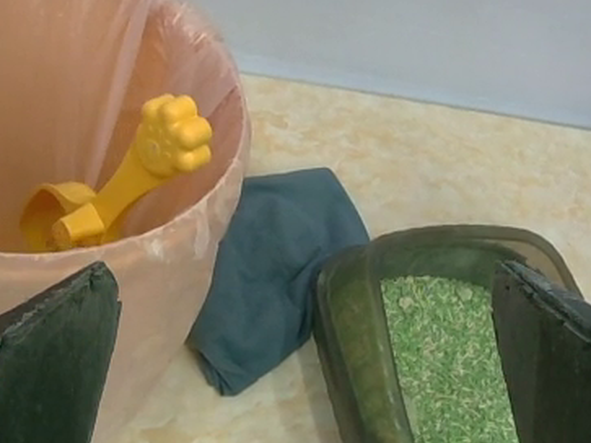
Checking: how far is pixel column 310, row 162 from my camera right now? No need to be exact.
29 inches

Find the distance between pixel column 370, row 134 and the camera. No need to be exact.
32 inches

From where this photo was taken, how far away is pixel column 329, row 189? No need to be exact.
26 inches

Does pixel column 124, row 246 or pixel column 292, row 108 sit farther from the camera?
pixel column 292, row 108

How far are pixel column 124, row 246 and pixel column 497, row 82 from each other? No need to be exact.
30 inches

